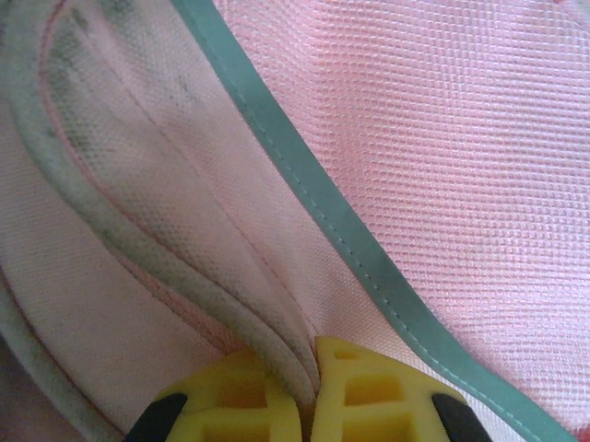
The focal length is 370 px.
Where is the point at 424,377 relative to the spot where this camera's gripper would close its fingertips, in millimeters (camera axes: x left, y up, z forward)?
(-24, 5, -24)

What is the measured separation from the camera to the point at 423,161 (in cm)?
9.9

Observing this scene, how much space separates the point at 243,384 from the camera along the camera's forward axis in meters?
0.071

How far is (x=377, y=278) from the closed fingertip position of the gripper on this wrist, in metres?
0.030

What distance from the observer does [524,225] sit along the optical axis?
0.100m

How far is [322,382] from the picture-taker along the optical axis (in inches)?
2.70

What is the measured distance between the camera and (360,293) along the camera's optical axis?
103 millimetres

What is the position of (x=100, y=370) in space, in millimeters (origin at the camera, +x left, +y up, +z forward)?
(45, -35, 85)

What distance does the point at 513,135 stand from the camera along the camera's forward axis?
9.8 centimetres

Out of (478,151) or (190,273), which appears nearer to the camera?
(190,273)

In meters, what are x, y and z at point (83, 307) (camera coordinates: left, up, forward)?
(0.048, -0.019, 0.083)

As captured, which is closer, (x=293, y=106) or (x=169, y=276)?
(x=169, y=276)

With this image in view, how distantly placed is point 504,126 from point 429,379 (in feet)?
0.233

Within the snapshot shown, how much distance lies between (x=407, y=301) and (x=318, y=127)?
0.055m

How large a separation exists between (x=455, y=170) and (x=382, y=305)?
43 millimetres

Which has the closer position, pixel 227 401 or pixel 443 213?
pixel 227 401

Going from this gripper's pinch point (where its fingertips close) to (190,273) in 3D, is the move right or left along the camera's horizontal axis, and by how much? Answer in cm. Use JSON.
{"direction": "left", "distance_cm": 2.1}

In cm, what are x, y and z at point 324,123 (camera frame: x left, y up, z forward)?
(-0.8, 2.6, 9.7)

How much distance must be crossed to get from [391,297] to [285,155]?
50 millimetres

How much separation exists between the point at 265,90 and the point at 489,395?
10.7 cm

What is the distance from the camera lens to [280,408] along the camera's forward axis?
0.197 ft

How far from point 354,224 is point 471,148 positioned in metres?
0.039

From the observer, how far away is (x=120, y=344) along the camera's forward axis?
0.084m

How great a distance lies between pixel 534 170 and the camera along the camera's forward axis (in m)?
0.098
